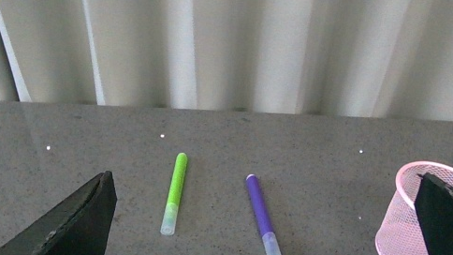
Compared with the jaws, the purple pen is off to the right.
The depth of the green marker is forty-seven centimetres.
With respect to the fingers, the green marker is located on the left.
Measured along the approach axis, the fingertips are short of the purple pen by twenty-four centimetres.
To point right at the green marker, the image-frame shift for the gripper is down.
